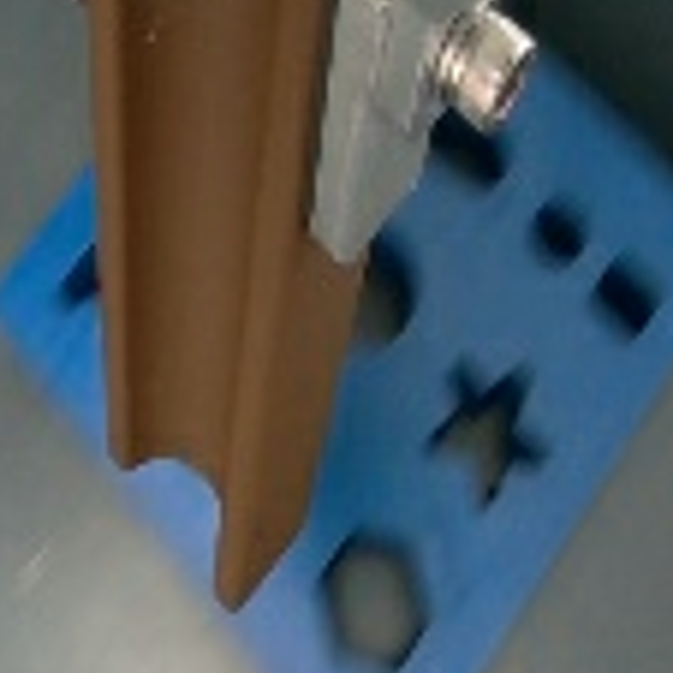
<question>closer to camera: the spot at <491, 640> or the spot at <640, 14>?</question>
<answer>The spot at <491, 640>.</answer>
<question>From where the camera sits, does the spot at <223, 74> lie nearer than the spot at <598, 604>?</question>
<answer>Yes.</answer>
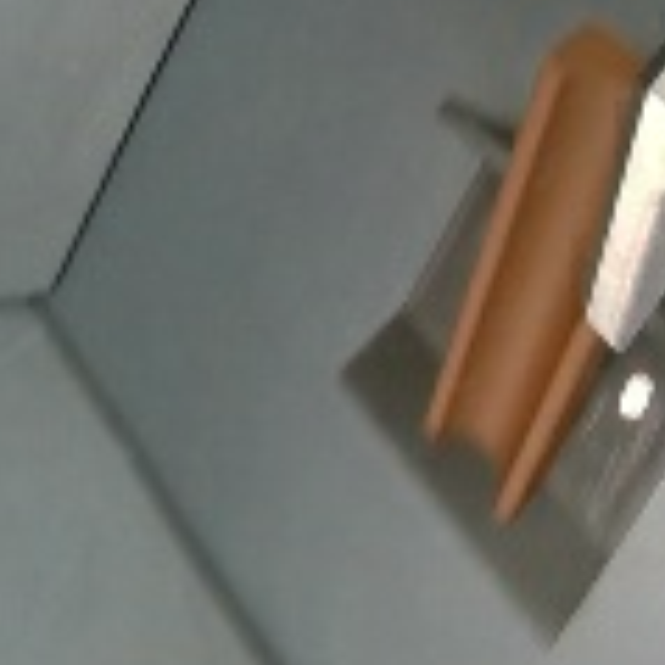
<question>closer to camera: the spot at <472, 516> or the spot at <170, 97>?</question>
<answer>The spot at <472, 516>.</answer>
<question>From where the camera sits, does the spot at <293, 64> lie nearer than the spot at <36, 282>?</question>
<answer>Yes.</answer>
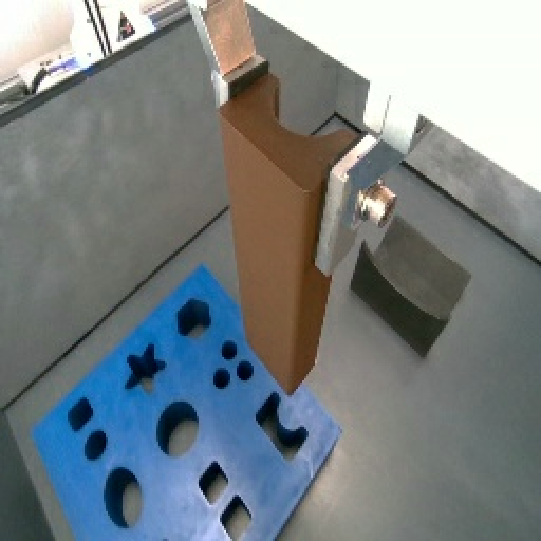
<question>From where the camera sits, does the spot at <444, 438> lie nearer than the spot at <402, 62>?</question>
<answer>No.</answer>
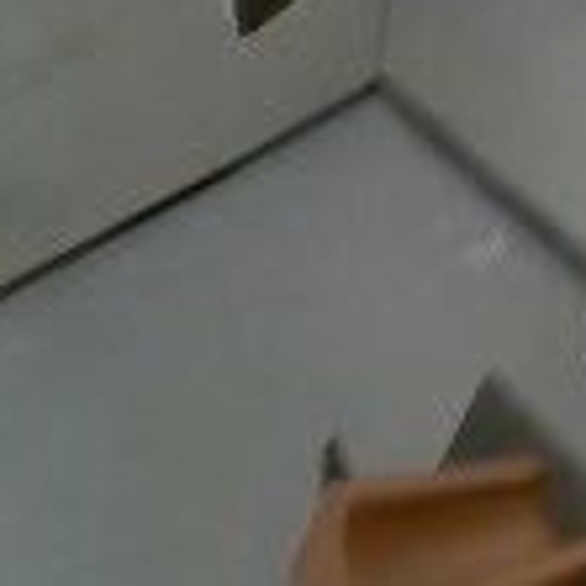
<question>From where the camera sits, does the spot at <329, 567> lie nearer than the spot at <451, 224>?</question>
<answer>Yes.</answer>
